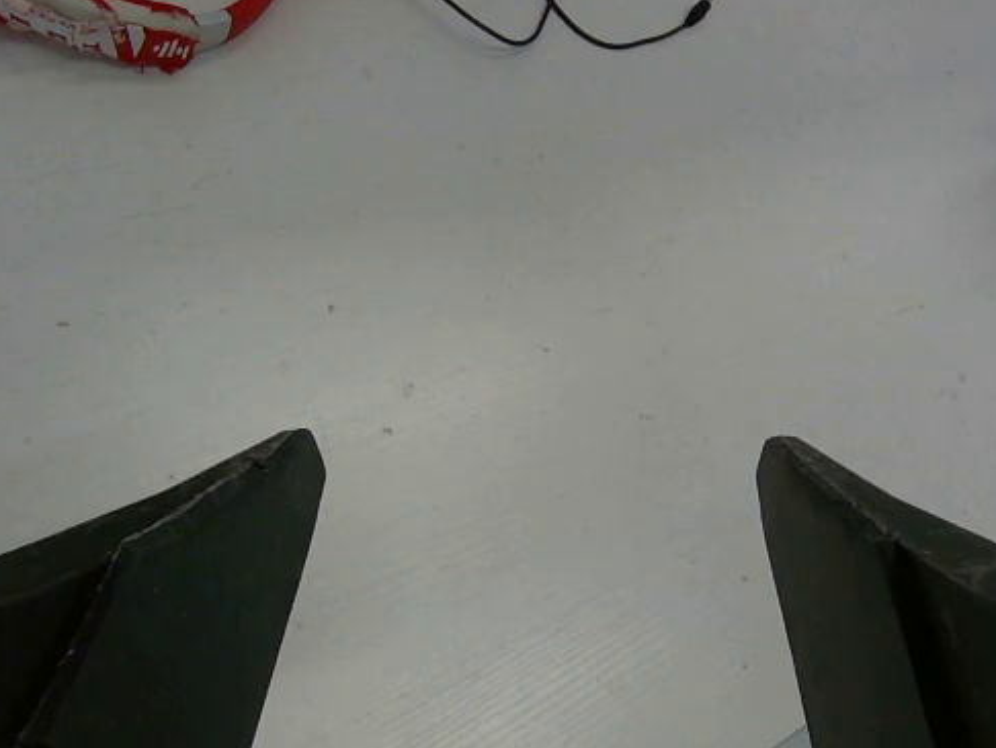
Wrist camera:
First claim: the headband at pixel <68, 11> is not nearer the camera than the plug at pixel <699, 7>. Second claim: the plug at pixel <699, 7> is not nearer the camera than the headband at pixel <68, 11>. Which is mistaken, the second claim or the first claim?
Answer: The first claim
In a re-render with exponential distance fog, which would show stronger contrast, the plug at pixel <699, 7> or the headband at pixel <68, 11>?
Answer: The headband
Measuring horizontal pixel position from the image's left edge, is the headband at pixel <68, 11> nearer to that edge than the plug at pixel <699, 7>?
Answer: Yes
Measuring each object's horizontal distance from the right edge of the image, which is farther, the headband at pixel <68, 11> or the plug at pixel <699, 7>?
Answer: The headband
